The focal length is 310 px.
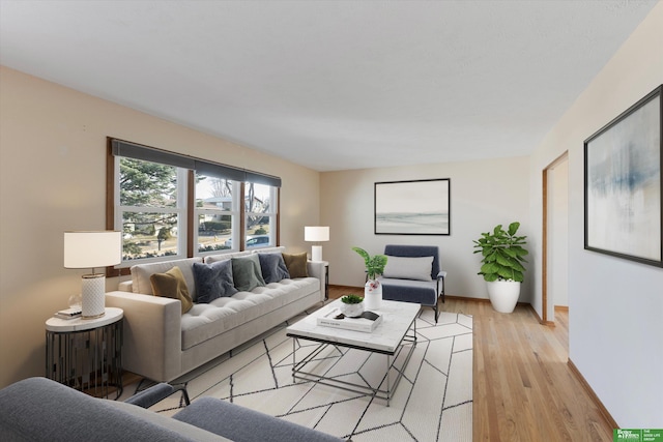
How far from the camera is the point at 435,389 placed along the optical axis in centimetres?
243

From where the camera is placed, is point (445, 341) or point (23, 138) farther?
point (445, 341)

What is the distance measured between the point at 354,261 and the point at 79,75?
4.80 m

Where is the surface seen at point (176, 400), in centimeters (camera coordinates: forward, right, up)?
(229, -115, -134)

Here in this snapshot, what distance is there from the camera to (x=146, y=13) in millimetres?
1621

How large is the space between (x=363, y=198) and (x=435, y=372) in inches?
148

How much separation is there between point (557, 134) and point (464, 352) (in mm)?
2487

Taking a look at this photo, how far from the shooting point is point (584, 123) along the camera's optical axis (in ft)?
8.21

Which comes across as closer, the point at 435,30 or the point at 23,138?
the point at 435,30

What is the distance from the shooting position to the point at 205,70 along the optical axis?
87.4 inches

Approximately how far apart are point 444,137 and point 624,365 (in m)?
2.77

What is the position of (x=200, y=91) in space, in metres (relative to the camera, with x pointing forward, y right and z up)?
(2.58, -1.10, 1.09)

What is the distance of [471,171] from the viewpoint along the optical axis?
5.15m

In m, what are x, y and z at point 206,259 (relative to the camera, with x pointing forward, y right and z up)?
(3.54, -1.44, -0.44)

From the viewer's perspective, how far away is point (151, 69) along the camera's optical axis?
7.30ft

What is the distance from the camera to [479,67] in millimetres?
2158

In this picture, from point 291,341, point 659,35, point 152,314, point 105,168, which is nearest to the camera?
point 659,35

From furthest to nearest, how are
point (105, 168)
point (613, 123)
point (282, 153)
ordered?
point (282, 153), point (105, 168), point (613, 123)

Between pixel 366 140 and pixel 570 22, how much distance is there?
2.46 metres

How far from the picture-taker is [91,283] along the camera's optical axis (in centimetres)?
229

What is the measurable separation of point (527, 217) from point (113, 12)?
212 inches

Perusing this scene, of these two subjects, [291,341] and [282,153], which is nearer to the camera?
[291,341]

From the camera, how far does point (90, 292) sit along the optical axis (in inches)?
89.7
